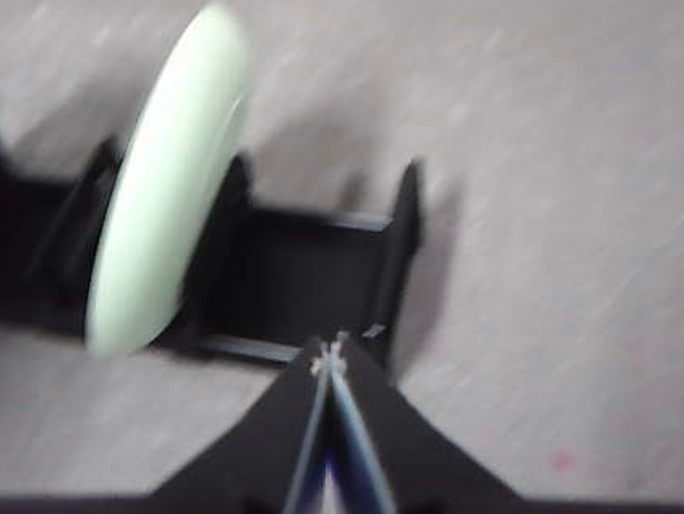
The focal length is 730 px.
Operator: Are the camera and the green plate at (171, 175) separated by more than 0.14 m?
Robot: yes
Operator: Please report the distance between the lens and the surface at (576, 344). In m, please. Just the number.
Robot: 0.444
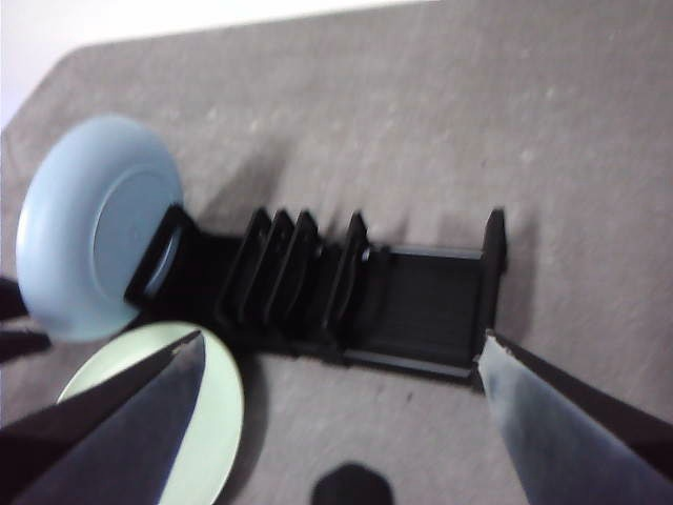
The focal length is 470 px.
Operator: Are the camera and the rack at (348, 305) separated by more than 0.5 m?
Robot: no
Operator: Please report the distance between the lens and the surface at (20, 439). In m, please. Just the number.
Robot: 0.067
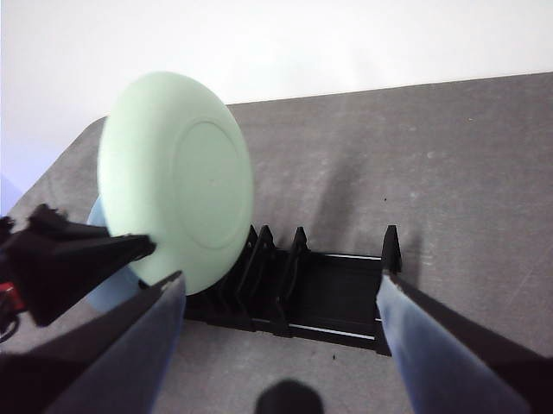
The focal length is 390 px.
Operator: Are the camera and the green plate at (177, 185) separated by more than 0.5 m?
Robot: no
Operator: Please report the distance between the lens and the surface at (267, 245). In m, please. Just the number.
Robot: 0.513
